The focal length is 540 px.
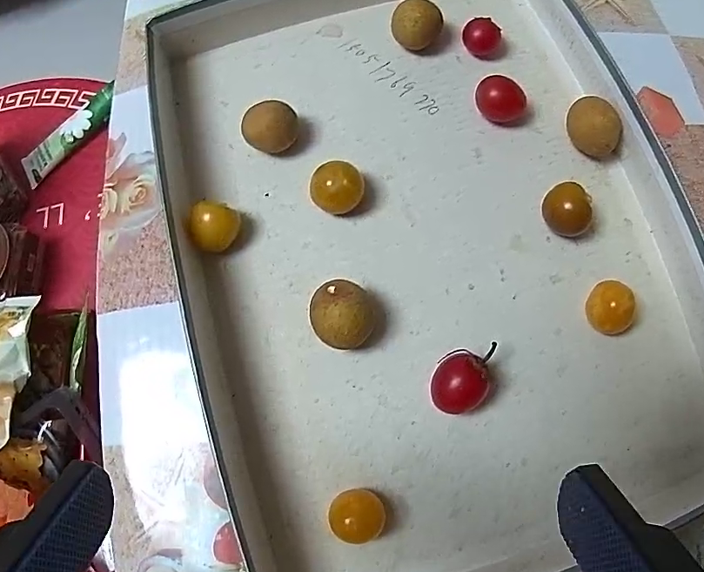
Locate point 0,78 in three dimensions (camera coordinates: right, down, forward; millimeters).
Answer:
(-820, -501, 999)

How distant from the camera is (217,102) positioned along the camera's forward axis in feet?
0.842

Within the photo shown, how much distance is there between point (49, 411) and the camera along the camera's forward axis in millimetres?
336

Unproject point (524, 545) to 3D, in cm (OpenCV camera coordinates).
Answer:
(7.1, 10.4, 19.2)

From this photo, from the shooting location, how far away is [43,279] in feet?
1.474

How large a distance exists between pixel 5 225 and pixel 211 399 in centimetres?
36.0

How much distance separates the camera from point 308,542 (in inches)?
7.81

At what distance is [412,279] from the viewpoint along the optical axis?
22.3 cm

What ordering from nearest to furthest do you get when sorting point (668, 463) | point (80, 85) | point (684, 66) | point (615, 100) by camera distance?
1. point (668, 463)
2. point (615, 100)
3. point (684, 66)
4. point (80, 85)

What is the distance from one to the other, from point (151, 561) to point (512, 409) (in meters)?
0.168

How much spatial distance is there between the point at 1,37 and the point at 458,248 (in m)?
1.369

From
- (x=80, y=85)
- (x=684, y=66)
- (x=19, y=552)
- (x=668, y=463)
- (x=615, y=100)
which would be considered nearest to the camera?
(x=19, y=552)

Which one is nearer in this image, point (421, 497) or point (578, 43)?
point (421, 497)

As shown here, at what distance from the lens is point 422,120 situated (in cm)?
24.4

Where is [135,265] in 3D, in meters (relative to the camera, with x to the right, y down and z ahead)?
(-0.102, -0.010, 0.240)

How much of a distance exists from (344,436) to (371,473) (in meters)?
0.018

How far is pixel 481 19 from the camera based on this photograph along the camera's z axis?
9.49 inches

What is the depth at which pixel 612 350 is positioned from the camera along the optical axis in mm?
210

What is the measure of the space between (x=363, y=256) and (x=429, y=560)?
5.09 inches

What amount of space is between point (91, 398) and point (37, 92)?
390 millimetres

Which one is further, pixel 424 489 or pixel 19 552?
pixel 424 489

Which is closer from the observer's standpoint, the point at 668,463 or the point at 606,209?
the point at 668,463

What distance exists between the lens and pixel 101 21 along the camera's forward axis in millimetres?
1003
